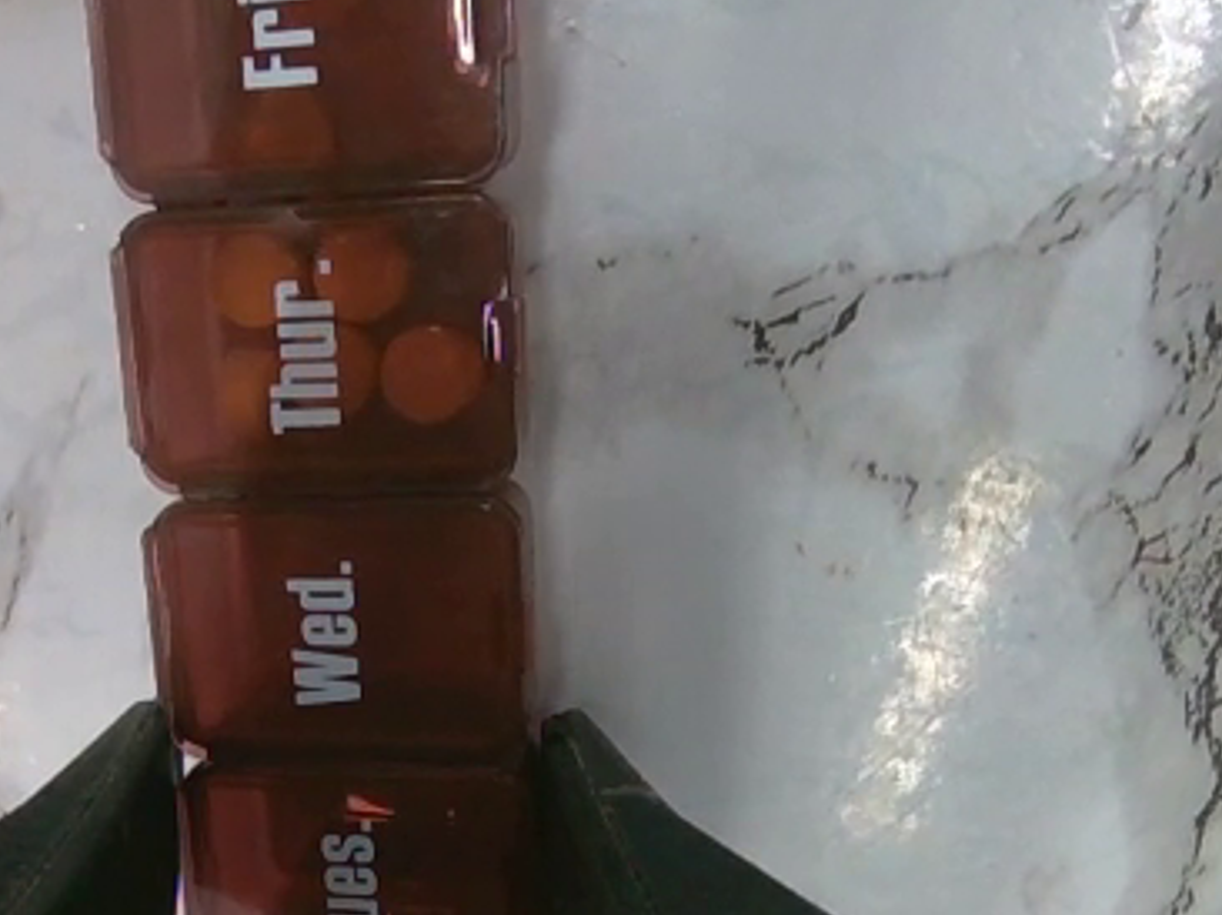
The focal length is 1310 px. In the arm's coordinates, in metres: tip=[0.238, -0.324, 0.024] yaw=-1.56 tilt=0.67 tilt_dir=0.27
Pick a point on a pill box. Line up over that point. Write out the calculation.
Pill box: pixel (298, 35)
Where the gripper would land: (367, 734)
Error right in the picture ≈ -0.001 m
Error up in the picture ≈ 0.073 m
Picture right, in the arm's axes = (cos(yaw), sin(yaw)) = (cos(-1.56), sin(-1.56)) = (0.011, -1.000)
Picture up, in the arm's axes = (-sin(yaw), cos(yaw)) = (1.000, 0.011)
Move = error right × picture right + error up × picture up = -0.001 × (0.011, -1.000) + 0.073 × (1.000, 0.011) = (0.073, 0.002) m
Target = tip + move = (0.238, -0.324) + (0.073, 0.002) = (0.311, -0.322) m
Length of the move = √(0.073² + 0.002²) = 0.073 m
Already lined up (within 0.02 m)? 0.073 ≥ 0.02, so no
